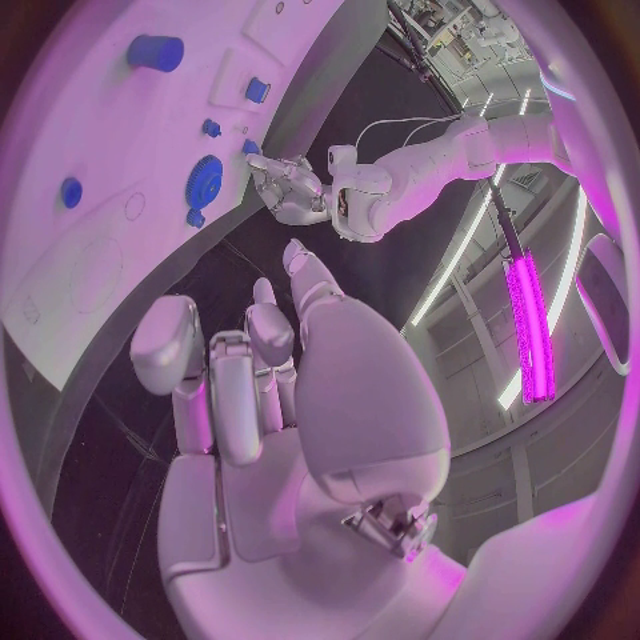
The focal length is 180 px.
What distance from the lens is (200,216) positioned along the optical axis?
0.655ft

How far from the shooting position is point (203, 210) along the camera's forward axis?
0.741 feet

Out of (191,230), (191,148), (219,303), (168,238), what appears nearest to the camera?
(191,148)

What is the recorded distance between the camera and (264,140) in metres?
0.265

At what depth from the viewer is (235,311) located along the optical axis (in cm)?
78.3

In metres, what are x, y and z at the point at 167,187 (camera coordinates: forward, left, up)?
(0.130, 0.153, 0.111)

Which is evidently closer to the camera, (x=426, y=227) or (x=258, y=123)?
(x=258, y=123)

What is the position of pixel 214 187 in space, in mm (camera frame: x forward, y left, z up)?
(188, 129, 138)

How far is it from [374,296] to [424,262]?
434mm

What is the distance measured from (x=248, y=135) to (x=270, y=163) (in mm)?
55

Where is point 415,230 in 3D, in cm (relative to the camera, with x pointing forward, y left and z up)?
(100.9, -66.1, 47.0)

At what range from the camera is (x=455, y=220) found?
101.2 cm

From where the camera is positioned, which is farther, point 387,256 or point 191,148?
point 387,256

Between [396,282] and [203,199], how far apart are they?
1.203 metres

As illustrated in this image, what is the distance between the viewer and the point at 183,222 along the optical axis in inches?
7.55

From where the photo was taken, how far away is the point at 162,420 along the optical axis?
1.561ft

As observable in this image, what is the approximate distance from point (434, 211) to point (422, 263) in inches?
12.01

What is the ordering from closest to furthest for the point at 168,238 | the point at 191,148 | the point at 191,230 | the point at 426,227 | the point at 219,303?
the point at 191,148
the point at 168,238
the point at 191,230
the point at 219,303
the point at 426,227

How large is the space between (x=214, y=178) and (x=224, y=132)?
0.050 m

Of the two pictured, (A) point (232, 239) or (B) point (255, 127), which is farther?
(A) point (232, 239)

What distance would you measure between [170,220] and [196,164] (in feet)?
0.205

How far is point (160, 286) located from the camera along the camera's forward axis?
21.2 cm

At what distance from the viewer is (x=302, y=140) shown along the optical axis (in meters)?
0.447
